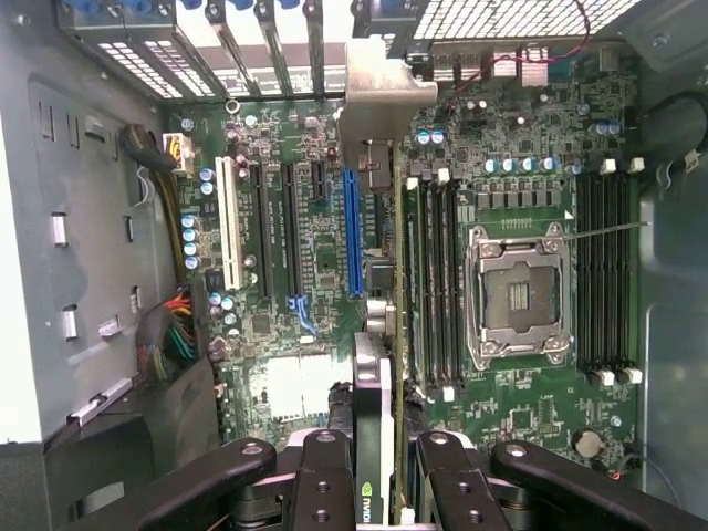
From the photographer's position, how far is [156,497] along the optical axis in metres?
0.080

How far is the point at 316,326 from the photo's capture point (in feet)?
1.003

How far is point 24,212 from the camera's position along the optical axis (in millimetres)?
157

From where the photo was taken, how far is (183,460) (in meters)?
0.224

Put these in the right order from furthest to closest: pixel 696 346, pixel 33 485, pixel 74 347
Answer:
pixel 696 346 → pixel 74 347 → pixel 33 485

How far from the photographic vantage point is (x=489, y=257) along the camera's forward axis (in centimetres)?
30.6

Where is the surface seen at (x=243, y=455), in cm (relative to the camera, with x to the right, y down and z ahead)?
(-2.4, 4.1, 9.6)

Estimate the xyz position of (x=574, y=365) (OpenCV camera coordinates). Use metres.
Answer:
(0.164, 0.070, 0.320)

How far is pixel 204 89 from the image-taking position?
0.865ft

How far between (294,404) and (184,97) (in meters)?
0.218

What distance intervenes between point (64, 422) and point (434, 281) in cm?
22.5

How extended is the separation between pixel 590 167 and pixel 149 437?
306 millimetres

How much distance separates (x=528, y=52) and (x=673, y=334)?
0.209m

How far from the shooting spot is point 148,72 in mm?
231

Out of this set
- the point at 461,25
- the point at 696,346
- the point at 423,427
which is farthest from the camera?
the point at 696,346

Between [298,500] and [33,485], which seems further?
[33,485]

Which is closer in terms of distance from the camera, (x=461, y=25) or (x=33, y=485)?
(x=33, y=485)

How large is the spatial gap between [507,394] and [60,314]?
0.283 metres

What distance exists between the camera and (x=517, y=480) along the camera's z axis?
0.093 m

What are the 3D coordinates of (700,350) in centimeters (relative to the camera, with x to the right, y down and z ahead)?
(21.5, 4.9, 26.6)

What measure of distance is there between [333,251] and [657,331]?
23.5 cm

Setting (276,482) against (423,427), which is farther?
(423,427)

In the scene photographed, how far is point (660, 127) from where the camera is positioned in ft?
0.935
